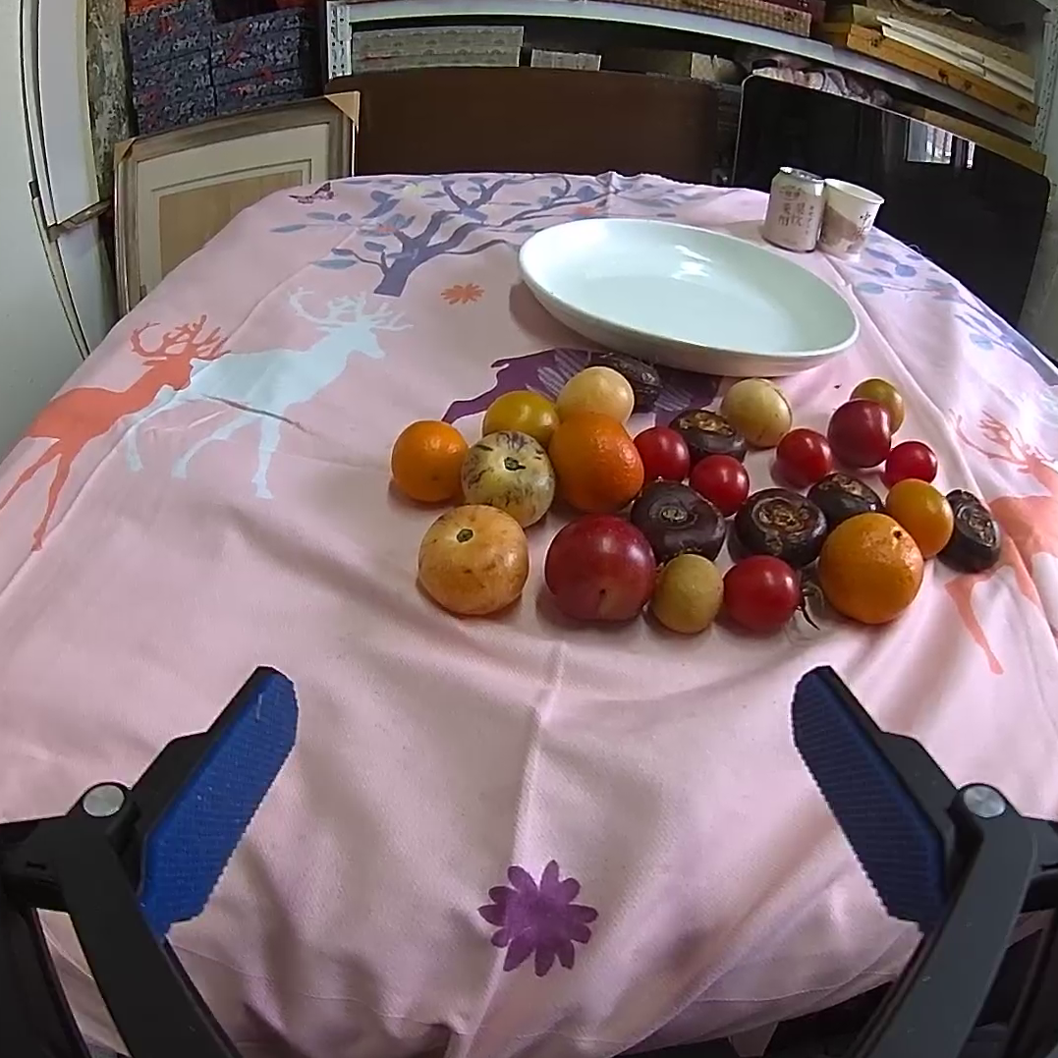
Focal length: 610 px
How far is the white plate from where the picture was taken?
About 45.3 cm.
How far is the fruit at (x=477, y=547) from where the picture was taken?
About 22.0 cm.
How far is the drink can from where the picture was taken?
About 58.1 cm.
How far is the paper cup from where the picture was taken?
About 56.1 cm.
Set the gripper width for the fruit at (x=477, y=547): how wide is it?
About 4.1 cm.
